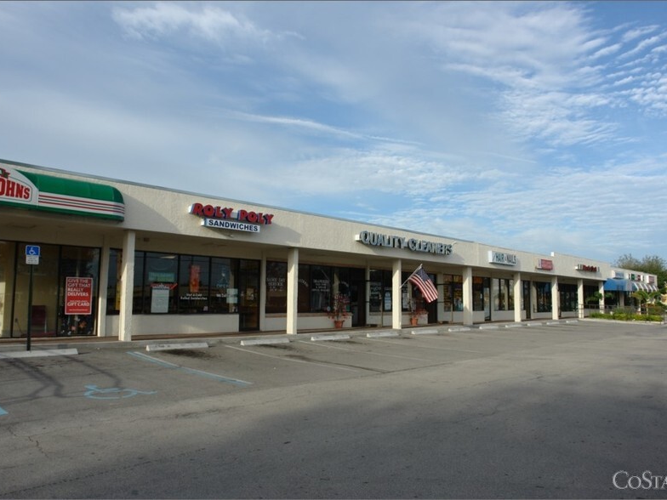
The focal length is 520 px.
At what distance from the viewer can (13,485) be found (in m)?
5.03

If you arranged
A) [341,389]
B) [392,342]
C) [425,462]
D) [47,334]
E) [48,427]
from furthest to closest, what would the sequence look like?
[392,342]
[47,334]
[341,389]
[48,427]
[425,462]

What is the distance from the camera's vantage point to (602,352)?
18.7 meters

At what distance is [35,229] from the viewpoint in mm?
16117

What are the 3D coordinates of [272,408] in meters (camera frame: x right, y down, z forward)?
(-1.01, 2.63, 8.63)

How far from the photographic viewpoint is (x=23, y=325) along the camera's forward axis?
16.2 metres

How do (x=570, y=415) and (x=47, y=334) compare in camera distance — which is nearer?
(x=570, y=415)

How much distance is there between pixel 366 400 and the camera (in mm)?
9320

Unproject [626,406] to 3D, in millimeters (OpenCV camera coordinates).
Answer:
(5091, 2730, 9206)

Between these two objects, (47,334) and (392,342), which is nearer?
(47,334)

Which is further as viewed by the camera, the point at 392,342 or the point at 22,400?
the point at 392,342

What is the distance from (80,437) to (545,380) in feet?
31.3

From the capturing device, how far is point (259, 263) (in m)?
22.0

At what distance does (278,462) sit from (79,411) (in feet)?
13.9

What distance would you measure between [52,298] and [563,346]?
61.4ft

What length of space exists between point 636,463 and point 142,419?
259 inches

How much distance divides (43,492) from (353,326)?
2223 cm

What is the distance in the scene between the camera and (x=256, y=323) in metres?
21.9

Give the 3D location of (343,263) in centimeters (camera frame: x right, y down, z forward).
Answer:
(47, 65, 2572)

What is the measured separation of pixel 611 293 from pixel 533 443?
51.7 metres

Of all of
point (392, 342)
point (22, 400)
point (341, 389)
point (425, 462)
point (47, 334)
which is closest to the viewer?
point (425, 462)

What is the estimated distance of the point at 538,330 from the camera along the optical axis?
30.2 metres

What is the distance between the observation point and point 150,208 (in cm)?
1600
